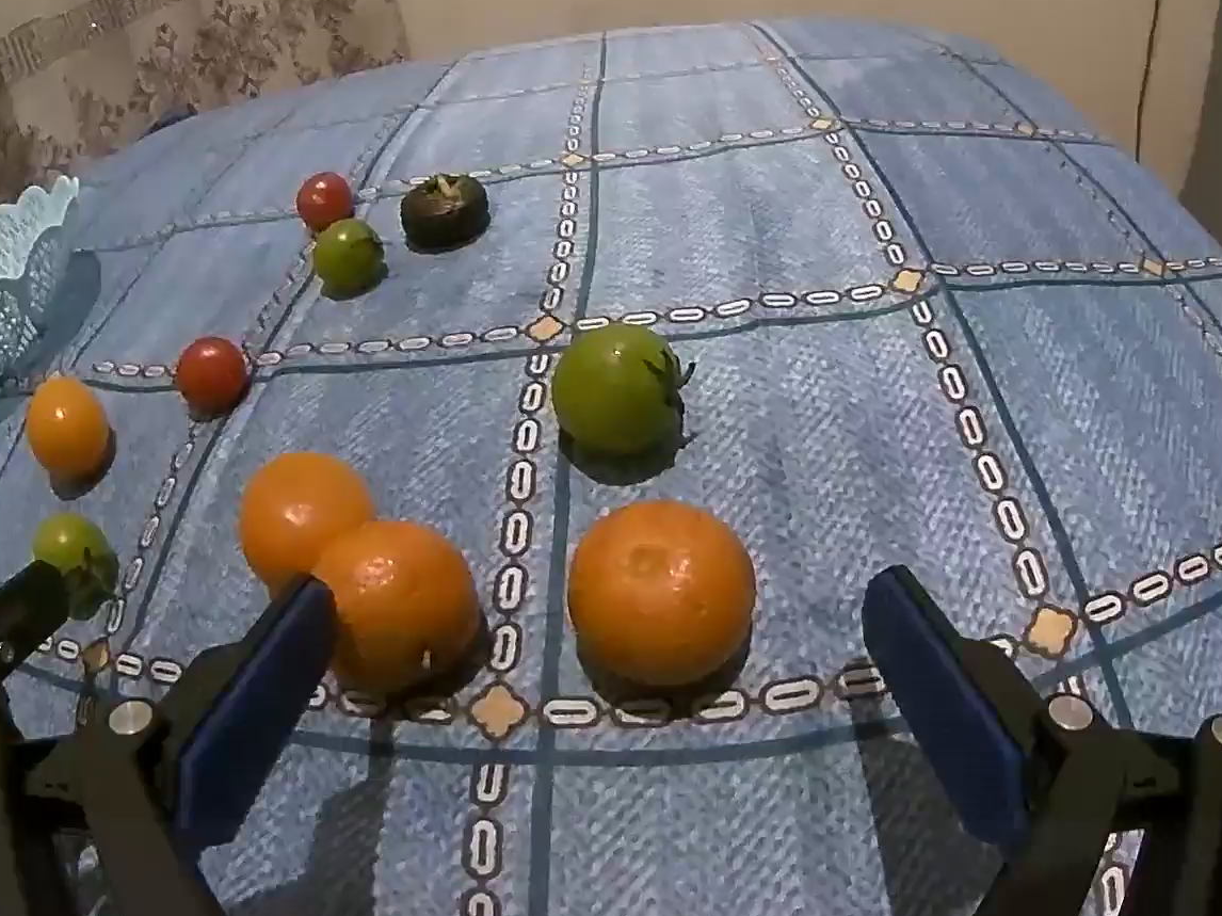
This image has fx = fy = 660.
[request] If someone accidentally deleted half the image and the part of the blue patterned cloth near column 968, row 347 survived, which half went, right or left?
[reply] Left.
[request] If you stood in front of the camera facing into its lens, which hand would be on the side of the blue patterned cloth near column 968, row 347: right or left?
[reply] Left.
